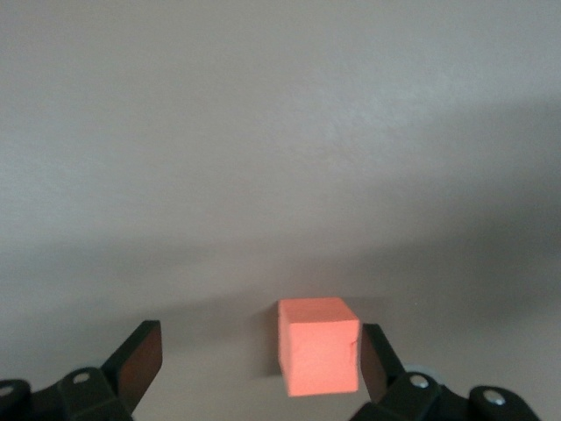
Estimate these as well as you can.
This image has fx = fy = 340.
How much depth separates the orange block @ (318,346) from the surface at (195,282)? Report lengths in cm. Format: JSON -> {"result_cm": 4.6}
So how far is the surface at (316,211) from the surface at (414,231)? Report lengths in cm. Format: JSON -> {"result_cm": 10.1}
Give me the range from the camera to the surface at (534,98). Report lengths in cm. Format: JSON -> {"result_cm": 33.8}
What's the distance from my viewpoint to the surface at (316,211)? Report lengths in cm. Format: JSON -> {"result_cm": 32.2}
Is the surface at (414,231) in excess of 26 cm from the lens? Format: JSON -> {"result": true}
